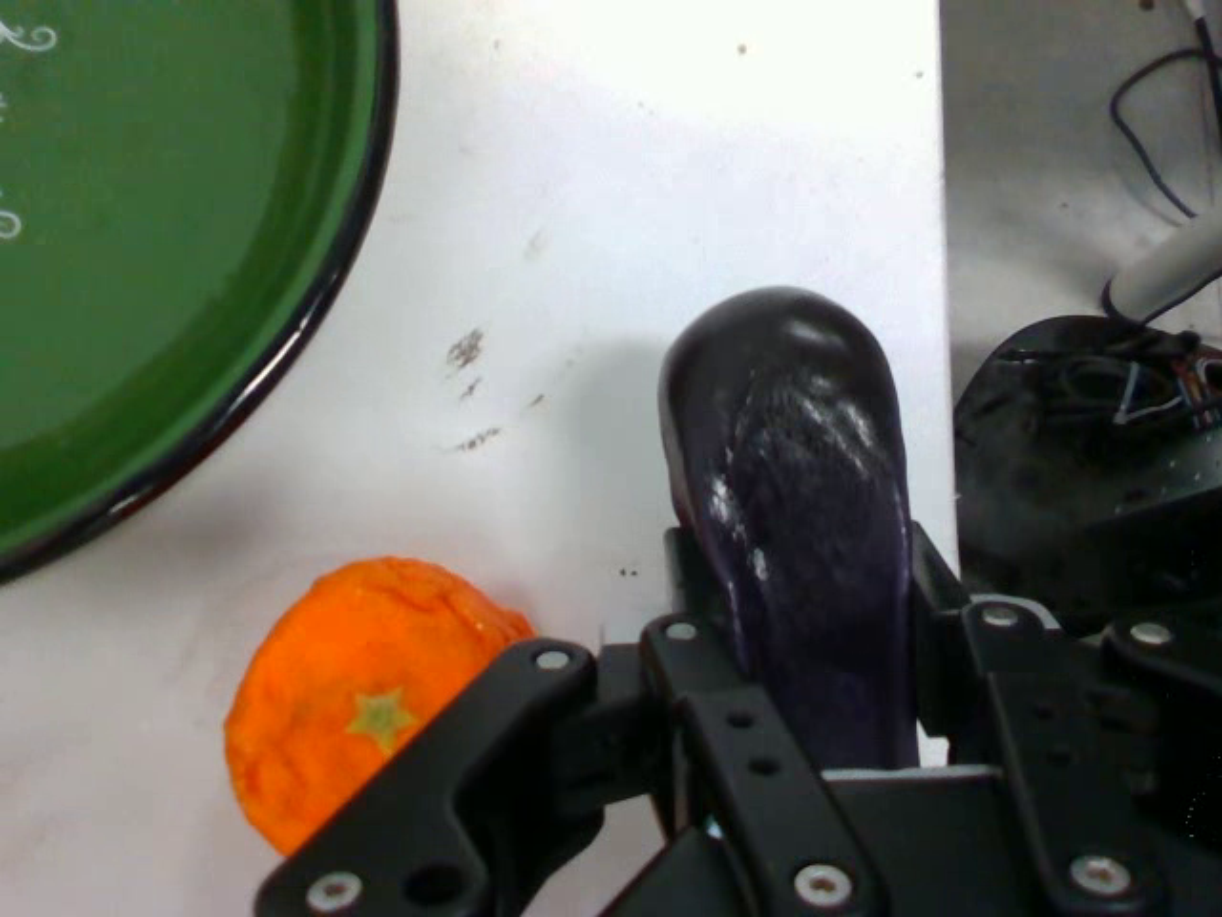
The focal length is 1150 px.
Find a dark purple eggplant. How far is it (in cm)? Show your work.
Position in the image: (783, 440)
Endpoints: (702, 547), (908, 516)
Size in pixels = sqrt((908 - 702)**2 + (547 - 516)**2) = 208 px
Physical size ~ 3.2 cm
Distance from the camera = focal length * physical size / size in pixels = 1150 * 3.2 / 208 = 17.7 cm
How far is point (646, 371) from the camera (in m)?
0.247
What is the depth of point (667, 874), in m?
0.106
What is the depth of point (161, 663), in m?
0.228
